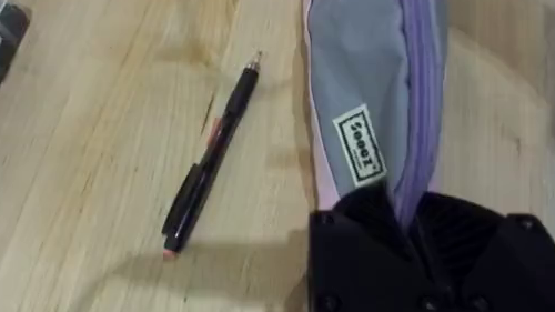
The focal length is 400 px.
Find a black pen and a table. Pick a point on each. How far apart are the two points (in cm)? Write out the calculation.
Black pen: at (211, 161), depth ≈ 25.2 cm
Table: at (83, 189), depth ≈ 24.7 cm
Offset across the image ≈ 7.9 cm
Depth offset = 25.2 - 24.7 = 0.5 cm
Straight-line distance = √(offset across the image² + depth offset²) = √(7.9² + 0.5²) = 7.9 cm
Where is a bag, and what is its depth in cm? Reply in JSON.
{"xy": [366, 89], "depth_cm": 20.3}
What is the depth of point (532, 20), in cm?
30.9
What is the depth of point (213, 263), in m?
0.238
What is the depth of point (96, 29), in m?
0.283
